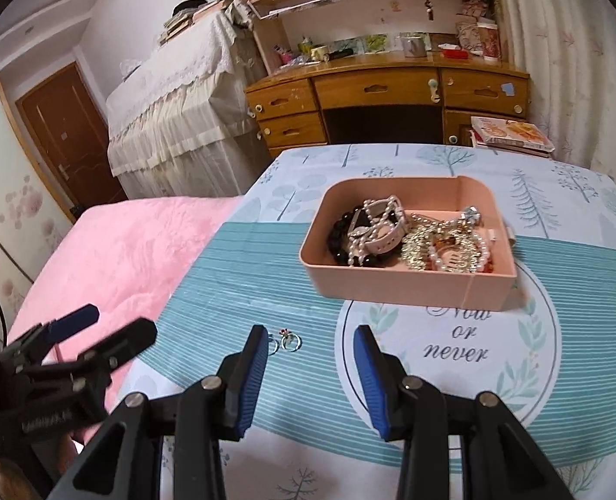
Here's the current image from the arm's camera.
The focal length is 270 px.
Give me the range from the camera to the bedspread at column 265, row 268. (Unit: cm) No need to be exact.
30 centimetres
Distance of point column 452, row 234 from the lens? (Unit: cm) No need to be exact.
22 centimetres
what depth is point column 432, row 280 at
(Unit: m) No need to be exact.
0.18 metres
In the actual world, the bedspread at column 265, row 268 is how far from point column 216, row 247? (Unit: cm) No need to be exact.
10 centimetres
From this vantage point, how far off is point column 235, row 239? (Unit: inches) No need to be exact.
14 inches
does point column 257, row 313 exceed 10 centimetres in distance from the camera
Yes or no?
yes
